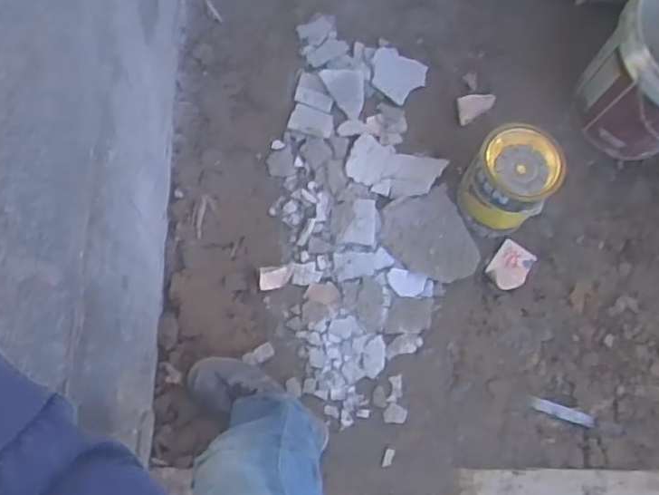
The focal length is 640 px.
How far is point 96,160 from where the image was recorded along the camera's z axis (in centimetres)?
79.1

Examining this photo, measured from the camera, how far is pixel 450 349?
126.7cm

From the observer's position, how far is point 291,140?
133.3cm

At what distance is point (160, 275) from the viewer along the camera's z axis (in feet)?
4.02

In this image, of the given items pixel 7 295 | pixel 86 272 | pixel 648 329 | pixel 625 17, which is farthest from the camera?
pixel 648 329

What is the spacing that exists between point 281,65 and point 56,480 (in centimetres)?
122.1

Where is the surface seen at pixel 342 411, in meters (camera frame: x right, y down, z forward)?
(0.025, 0.314, 1.226)

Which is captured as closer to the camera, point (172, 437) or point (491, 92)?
point (172, 437)

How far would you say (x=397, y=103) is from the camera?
1.36m

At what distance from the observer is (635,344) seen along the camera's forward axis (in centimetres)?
126.8

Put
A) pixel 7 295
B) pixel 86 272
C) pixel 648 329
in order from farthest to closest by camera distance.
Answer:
pixel 648 329, pixel 86 272, pixel 7 295

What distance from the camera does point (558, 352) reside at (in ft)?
4.20

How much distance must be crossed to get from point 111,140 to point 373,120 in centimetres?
64.8

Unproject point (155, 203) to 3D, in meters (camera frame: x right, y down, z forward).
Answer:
(-0.326, -0.082, 1.194)

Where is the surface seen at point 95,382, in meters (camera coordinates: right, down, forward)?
(-0.305, 0.175, 0.832)

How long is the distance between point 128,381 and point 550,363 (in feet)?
2.65

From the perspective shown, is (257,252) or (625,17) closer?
(625,17)

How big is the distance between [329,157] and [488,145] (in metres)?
0.33

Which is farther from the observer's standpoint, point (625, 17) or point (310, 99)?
point (310, 99)

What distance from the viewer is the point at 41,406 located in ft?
0.88

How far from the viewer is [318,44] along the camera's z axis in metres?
1.38

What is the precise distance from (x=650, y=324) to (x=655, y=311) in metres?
0.03

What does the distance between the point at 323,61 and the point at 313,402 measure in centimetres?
71.4
